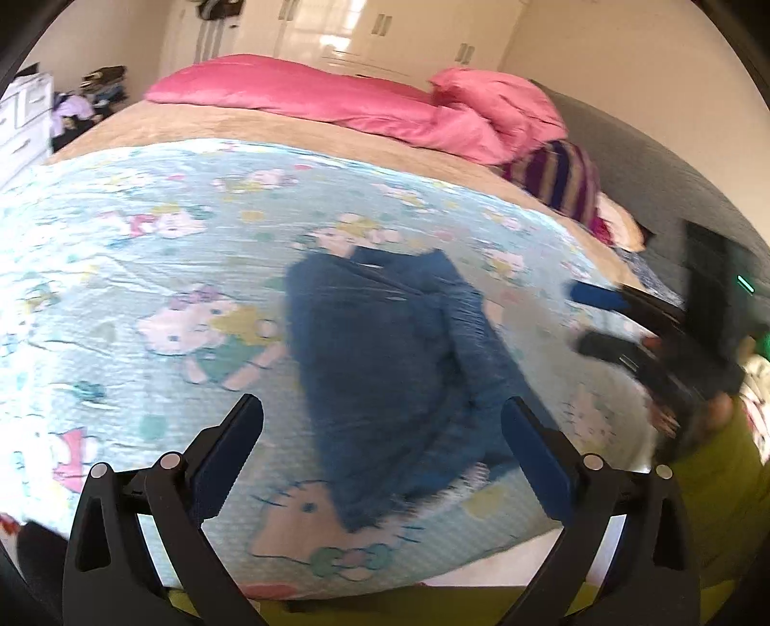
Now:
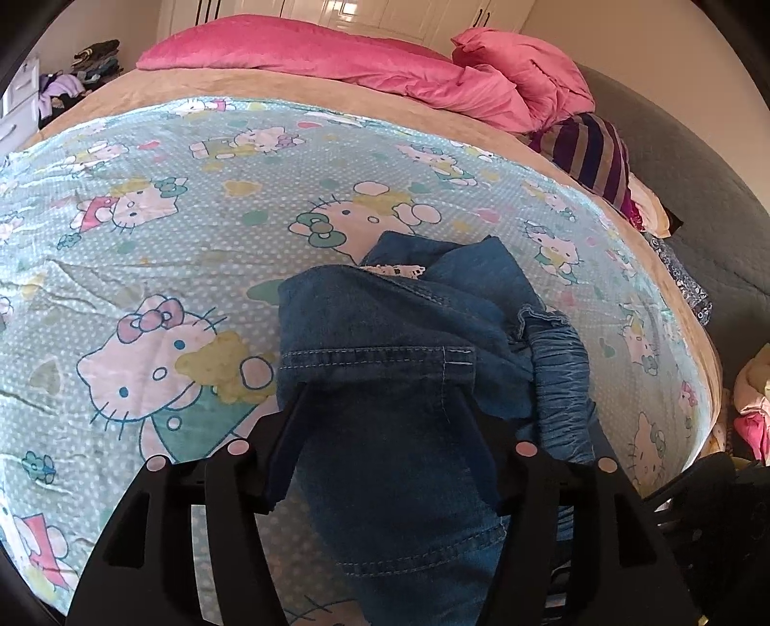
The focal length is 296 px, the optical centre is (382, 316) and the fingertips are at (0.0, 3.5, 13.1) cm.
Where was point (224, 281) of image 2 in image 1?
[246, 276]
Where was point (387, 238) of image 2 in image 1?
[356, 250]
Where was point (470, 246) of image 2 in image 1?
[417, 256]
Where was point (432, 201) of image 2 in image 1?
[397, 226]
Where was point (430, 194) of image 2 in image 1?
[396, 221]
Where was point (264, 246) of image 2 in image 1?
[272, 255]
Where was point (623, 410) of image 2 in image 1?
[557, 377]
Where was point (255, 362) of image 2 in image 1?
[265, 322]
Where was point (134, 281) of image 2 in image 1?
[179, 273]
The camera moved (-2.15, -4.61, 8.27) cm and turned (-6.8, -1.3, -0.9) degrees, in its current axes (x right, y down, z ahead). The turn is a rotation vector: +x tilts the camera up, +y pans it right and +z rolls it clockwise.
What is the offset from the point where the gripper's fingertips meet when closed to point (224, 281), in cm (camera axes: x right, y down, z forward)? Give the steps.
Same point in image 1: (246, 276)
Lens distortion: noticeable, but triangulation still works here
With the camera's turn undone = (246, 276) rotated by (6.8, 1.3, 0.9) degrees = (252, 238)
Parallax in y = 238 - 281 = -43 px
Pixels from centre = 238 - 316 = -78 px
Depth = (focal length * move down - pixels from centre * move ahead) / parallax = (296 * (-4.61) - (-78) * 8.27) / (-43) = (-1364.56 - (-645.06)) / (-43) = -719.5 / (-43) = 16.7 cm
Right of the camera: about -10.0 cm
Down from the camera: about -2.1 cm
Offset = (right, down, depth) - fingertips = (-10.0, -2.1, 16.7) - (0.0, 3.5, 13.1) = (-10.0, -5.6, 3.6) cm
Is that point where the fingertips would close? no
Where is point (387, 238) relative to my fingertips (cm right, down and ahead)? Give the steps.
Same point in image 1: (356, 250)
Lens distortion: small
With the camera's turn undone = (356, 250) rotated by (6.8, 1.3, 0.9) degrees = (363, 212)
Parallax in y = 212 - 238 = -26 px
Pixels from centre = 212 - 316 = -104 px
Depth = (focal length * move down - pixels from centre * move ahead) / parallax = (296 * (-4.61) - (-104) * 8.27) / (-26) = (-1364.56 - (-860.08)) / (-26) = -504.48 / (-26) = 19.4 cm
Right of the camera = (x - centre x) * depth / focal length = (387 - 382) * 19.4 / 296 = 0.3 cm
Down from the camera = (y - centre y) * depth / focal length = (238 - 316) * 19.4 / 296 = -5.1 cm
Offset = (right, down, depth) - fingertips = (0.3, -5.1, 19.4) - (0.0, 3.5, 13.1) = (0.3, -8.6, 6.3) cm
Is that point where the fingertips would close? no
